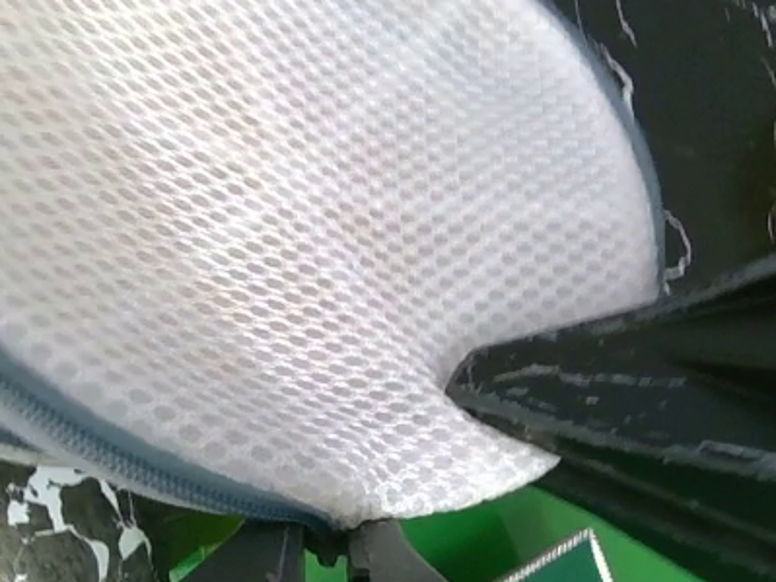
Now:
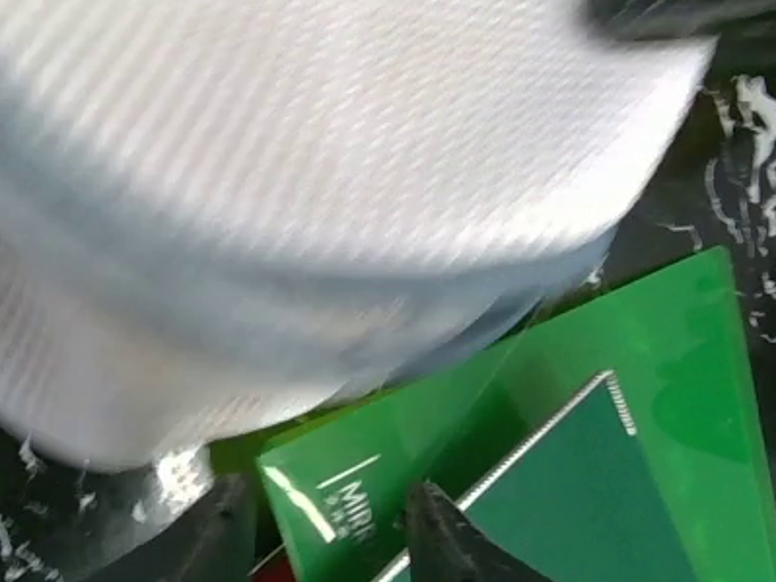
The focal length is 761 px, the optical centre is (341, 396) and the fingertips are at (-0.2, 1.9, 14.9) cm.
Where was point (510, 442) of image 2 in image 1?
[504, 566]
